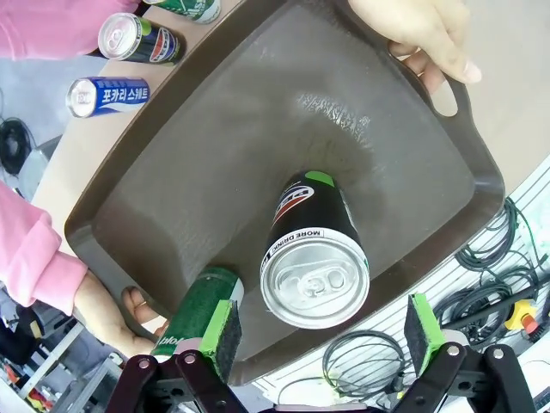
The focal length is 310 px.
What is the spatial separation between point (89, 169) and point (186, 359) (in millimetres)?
497

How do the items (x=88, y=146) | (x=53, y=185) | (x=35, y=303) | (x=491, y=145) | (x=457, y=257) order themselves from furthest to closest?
(x=35, y=303) → (x=457, y=257) → (x=53, y=185) → (x=88, y=146) → (x=491, y=145)

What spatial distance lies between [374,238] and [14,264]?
1.309ft

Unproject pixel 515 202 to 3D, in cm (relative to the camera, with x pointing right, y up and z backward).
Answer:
(51.7, 4.0, -54.4)

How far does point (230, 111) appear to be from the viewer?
0.970 feet

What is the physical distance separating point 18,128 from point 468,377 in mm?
2322

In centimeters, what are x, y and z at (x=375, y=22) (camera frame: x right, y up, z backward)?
(6.5, 13.4, -17.4)

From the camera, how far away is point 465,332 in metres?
0.665

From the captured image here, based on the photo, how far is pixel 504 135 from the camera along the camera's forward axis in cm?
37.5

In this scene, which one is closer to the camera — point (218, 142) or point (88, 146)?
point (218, 142)

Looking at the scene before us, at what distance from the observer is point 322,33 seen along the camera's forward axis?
0.272m

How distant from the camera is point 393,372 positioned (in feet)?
2.471

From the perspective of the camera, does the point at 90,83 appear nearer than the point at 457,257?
Yes

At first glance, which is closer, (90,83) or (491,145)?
(90,83)

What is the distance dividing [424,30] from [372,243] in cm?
23.3

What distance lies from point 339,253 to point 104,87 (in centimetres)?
33.1

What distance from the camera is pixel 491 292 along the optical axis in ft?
1.994

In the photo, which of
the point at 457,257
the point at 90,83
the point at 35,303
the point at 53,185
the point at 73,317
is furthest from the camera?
the point at 73,317

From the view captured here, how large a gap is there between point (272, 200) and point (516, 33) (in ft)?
1.479

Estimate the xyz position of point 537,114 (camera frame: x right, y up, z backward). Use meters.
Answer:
(0.411, 0.170, -0.350)

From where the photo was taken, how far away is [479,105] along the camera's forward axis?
0.365 meters

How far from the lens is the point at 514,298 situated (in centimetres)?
60.0

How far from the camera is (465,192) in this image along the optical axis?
314 millimetres
